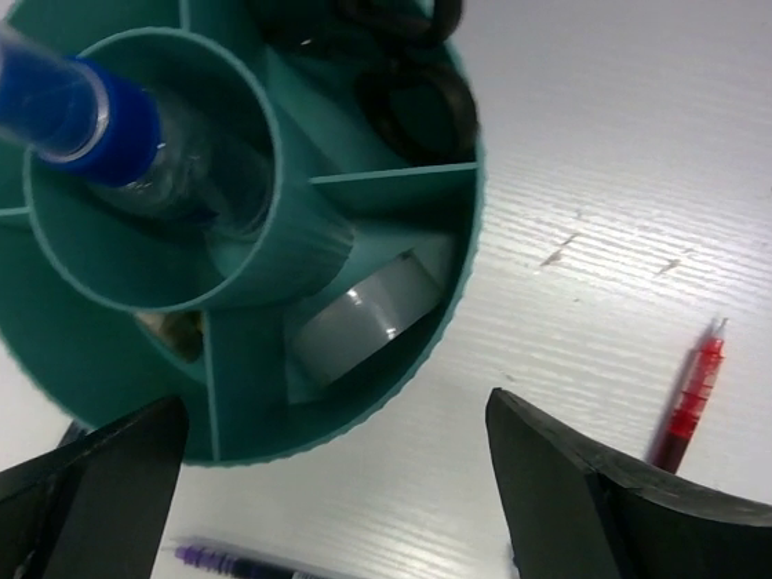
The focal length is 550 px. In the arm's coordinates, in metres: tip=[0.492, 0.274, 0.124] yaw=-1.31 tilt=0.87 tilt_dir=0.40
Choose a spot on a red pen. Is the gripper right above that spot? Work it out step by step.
Red pen: pixel (699, 382)
Spot straight below the gripper: (339, 402)
Error right in the image ≈ 0.126 m
Error up in the image ≈ -0.002 m
Image right, in the arm's axes = (cos(yaw), sin(yaw)) = (cos(-1.31), sin(-1.31)) = (0.258, -0.966)
Image up, in the arm's axes = (-sin(yaw), cos(yaw)) = (0.966, 0.258)
Move = error right · image right + error up · image up = 0.126 · (0.258, -0.966) + (-0.002) · (0.966, 0.258) = (0.031, -0.122) m
Goal = tip + move = (0.492, 0.274) + (0.031, -0.122) = (0.523, 0.152) m
Length of the move = √(0.031² + (-0.122)²) = 0.126 m
Lined up (within 0.02 m)? 0.126 ≥ 0.02, so no
